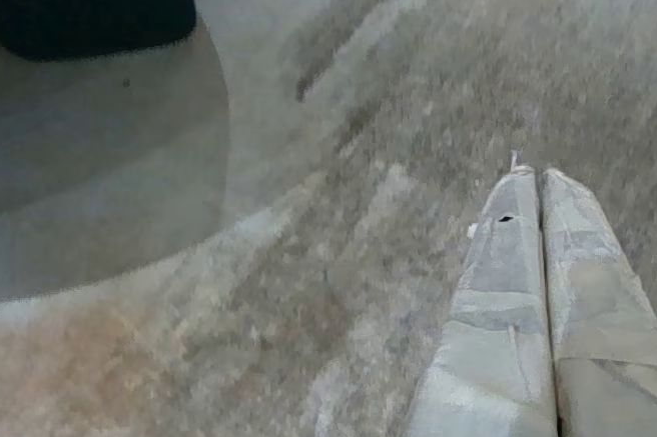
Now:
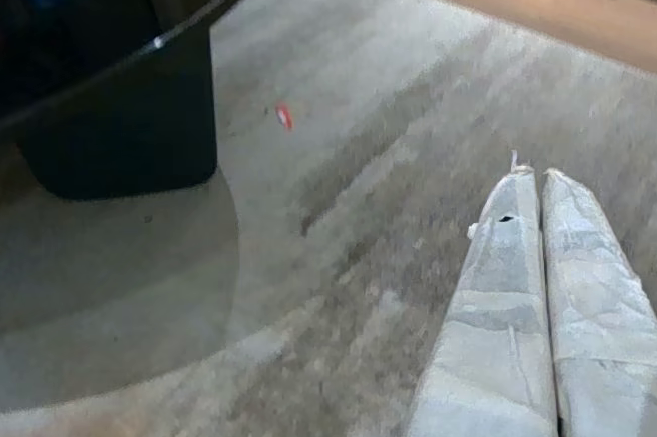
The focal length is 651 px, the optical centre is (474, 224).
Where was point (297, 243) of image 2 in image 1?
[293, 110]
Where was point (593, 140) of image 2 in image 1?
out of view
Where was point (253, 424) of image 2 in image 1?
[256, 314]
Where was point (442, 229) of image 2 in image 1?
[454, 92]
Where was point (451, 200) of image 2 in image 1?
[464, 56]
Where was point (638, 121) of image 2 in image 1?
out of view
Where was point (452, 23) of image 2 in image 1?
out of view
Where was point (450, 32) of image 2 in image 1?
out of view
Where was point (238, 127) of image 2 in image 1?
out of view
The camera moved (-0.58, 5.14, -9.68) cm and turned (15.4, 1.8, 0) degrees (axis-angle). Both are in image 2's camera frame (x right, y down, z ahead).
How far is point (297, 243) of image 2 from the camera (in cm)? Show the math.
Same point in image 1: (293, 110)
Lens distortion: small
With the camera's turn undone = (293, 110) rotated by (-15.4, -1.8, 0) degrees = (273, 286)
Shift in y = 286 − 243 = 43 px
Pixels from centre = 286 − 224 = 62 px
Depth = (focal length × move down − pixels from centre × move ahead) / shift = (651 × 5.14 − 62 × (-9.68)) / 43 = (3346.14 − (-600.16)) / 43 = 3946.3 / 43 = 91.8 cm
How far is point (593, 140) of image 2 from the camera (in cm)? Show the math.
Same point in image 1: out of view, so can't triangulate
Depth by eye ≈ 113.9 cm
